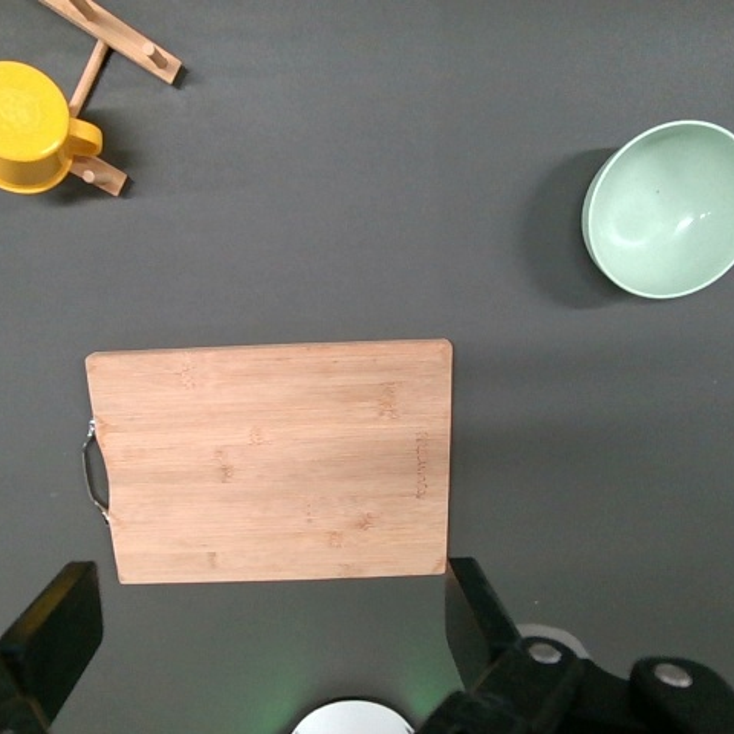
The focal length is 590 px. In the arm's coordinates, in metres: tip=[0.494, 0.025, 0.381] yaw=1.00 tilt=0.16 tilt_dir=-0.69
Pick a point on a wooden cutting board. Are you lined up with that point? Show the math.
Wooden cutting board: pixel (268, 459)
Spot straight below the gripper: (308, 338)
Gap right in the image ≈ -0.039 m
Gap up in the image ≈ -0.114 m
Image right, in the arm's axes = (cos(yaw), sin(yaw)) = (cos(1.00), sin(1.00)) = (0.540, 0.841)
Image up, in the arm's axes = (-sin(yaw), cos(yaw)) = (-0.841, 0.540)
Move = gap right · image right + gap up · image up = -0.039 · (0.540, 0.841) + (-0.114) · (-0.841, 0.540) = (0.075, -0.094) m
New position = tip + move = (0.494, 0.025) + (0.075, -0.094) = (0.569, -0.069) m
Distance to move = √(0.075² + (-0.094)²) = 0.120 m
Lined up (within 0.02 m)? 0.120 ≥ 0.02, so no
